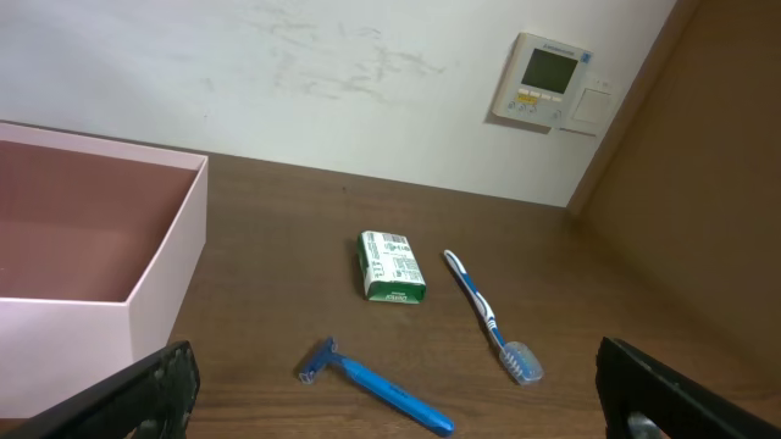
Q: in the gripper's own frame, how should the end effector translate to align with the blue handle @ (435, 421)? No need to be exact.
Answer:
Correction is 0.03 m right and 0.17 m down.
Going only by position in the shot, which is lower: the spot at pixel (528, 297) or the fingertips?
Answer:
The fingertips are lower in the shot.
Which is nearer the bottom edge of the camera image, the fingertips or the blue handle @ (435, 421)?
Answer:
The blue handle @ (435, 421) is closer to the bottom edge than the fingertips.
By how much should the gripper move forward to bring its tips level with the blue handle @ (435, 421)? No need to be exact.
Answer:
Roughly 0.12 m ahead of the tips.
